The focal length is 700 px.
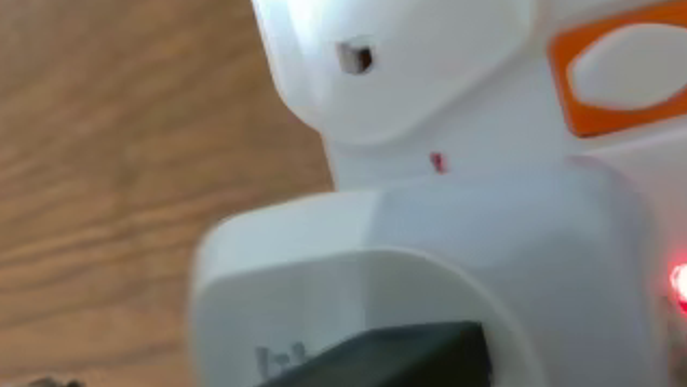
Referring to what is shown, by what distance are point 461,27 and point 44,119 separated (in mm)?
151

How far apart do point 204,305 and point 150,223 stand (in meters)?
0.097

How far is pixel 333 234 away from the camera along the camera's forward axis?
87 mm

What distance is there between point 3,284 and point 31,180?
0.138ft

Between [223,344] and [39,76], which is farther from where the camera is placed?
[39,76]

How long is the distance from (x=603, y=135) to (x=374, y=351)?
0.048 meters

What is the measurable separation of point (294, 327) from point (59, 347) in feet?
0.524

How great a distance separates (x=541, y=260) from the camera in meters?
0.076

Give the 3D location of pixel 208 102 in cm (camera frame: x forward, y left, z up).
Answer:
(17.2, 3.3, 2.2)

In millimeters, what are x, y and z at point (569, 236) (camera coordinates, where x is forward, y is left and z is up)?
(76, -25, -5)

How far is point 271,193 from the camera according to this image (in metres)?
0.167

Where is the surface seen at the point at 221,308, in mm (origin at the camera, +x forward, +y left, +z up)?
(98, 17, -16)

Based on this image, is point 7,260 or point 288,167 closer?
point 288,167

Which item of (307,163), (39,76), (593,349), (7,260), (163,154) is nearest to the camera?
(593,349)

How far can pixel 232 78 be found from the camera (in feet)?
0.548

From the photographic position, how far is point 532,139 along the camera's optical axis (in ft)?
0.338

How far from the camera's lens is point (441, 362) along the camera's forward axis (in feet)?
0.228

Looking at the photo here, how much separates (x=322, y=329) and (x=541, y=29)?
52mm

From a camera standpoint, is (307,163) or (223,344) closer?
(223,344)

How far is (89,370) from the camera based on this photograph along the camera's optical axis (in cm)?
21.6

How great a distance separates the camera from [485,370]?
0.246 ft

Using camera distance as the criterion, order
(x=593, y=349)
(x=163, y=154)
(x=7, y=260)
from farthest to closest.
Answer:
(x=7, y=260)
(x=163, y=154)
(x=593, y=349)

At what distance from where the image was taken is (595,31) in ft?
0.317
